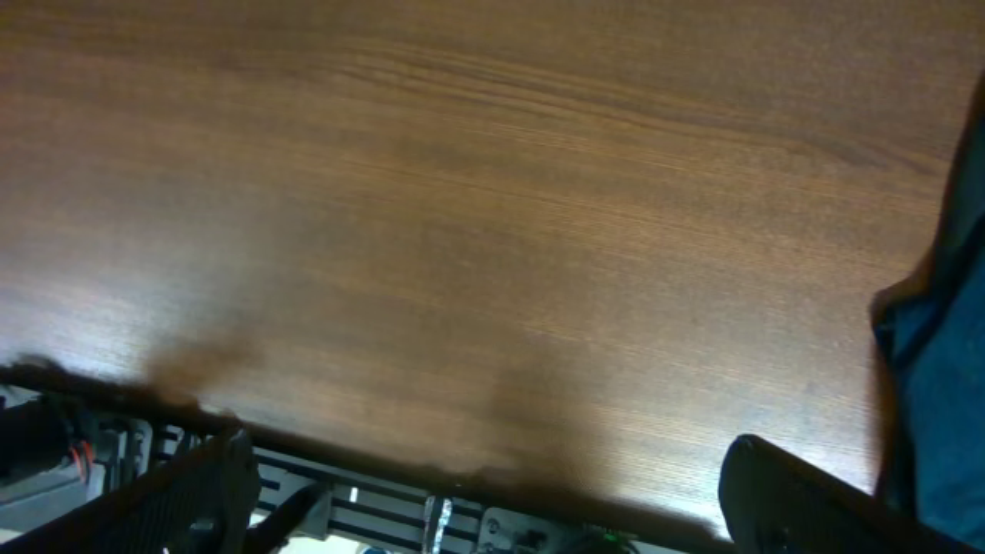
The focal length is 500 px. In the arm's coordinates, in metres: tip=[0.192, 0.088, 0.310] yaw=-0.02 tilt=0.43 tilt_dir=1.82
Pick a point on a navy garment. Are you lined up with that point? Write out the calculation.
Navy garment: pixel (928, 325)
Spot straight below the gripper: (537, 313)
Offset right in the picture ~ 0.282 m
Offset up in the picture ~ -0.001 m
Picture right, in the arm's axes = (cos(yaw), sin(yaw)) = (cos(-0.02), sin(-0.02)) = (1.000, -0.020)
Picture up, in the arm's axes = (-sin(yaw), cos(yaw)) = (0.020, 1.000)
Move = offset right * picture right + offset up * picture up = 0.282 * (1.000, -0.020) + (-0.001) * (0.020, 1.000) = (0.282, -0.007) m
Target = tip + move = (0.192, 0.088) + (0.282, -0.007) = (0.474, 0.081) m
Distance to move = sqrt(0.282**2 + (-0.007)**2) = 0.282 m
Lined up (within 0.02 m)? 0.282 >= 0.02, so no
